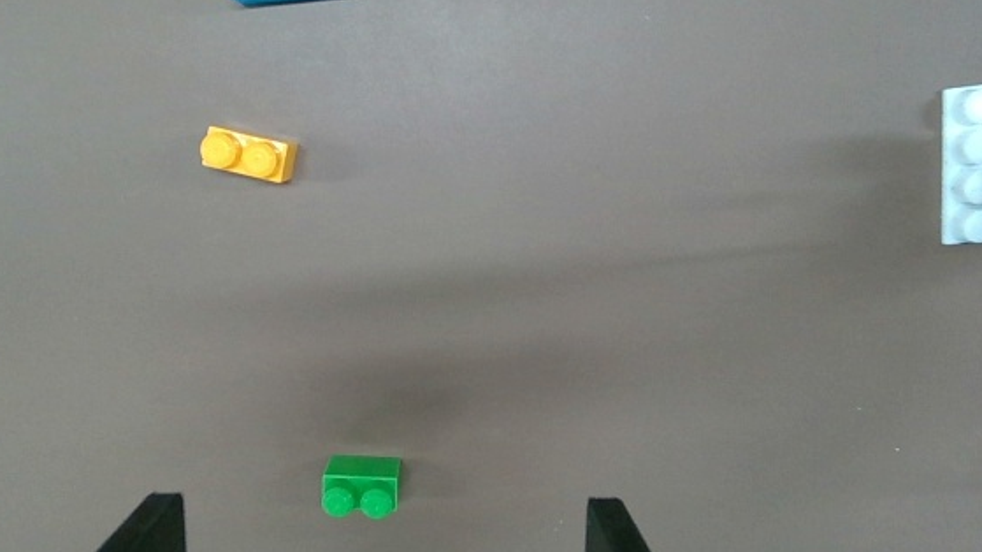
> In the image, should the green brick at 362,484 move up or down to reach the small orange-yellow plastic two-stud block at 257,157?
Up.
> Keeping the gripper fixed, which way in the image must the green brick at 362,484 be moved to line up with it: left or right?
Right.
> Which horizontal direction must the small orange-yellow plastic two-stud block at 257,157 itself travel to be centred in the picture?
Right.
